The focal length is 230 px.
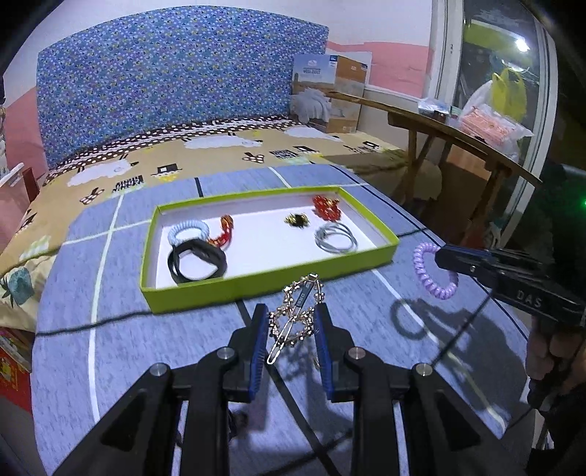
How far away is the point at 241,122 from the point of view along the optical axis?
1188mm

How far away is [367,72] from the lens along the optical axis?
3.562 ft

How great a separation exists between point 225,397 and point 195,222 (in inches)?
10.00

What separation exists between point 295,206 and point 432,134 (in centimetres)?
72.5

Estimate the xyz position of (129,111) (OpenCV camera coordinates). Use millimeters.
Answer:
(-898, -785, 838)

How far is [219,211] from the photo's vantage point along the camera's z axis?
0.299 m

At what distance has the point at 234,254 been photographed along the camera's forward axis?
25.0cm

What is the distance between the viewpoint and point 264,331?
10.2 cm

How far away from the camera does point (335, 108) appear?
3.696 feet

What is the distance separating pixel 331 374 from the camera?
0.235ft

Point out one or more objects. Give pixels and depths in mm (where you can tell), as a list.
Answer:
- gold clip (295, 319): 123 mm
- tray (271, 282): 202 mm
- blanket (109, 292): 183 mm
- purple coil (434, 271)

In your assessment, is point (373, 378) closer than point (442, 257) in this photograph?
Yes

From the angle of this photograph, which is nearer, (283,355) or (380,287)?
(283,355)

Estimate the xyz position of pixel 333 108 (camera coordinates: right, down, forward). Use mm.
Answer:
(260, -845, 1124)

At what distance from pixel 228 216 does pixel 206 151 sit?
2.081 feet

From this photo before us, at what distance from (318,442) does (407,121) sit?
710 mm

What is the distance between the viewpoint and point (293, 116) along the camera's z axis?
4.500 ft

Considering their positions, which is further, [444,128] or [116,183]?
[116,183]
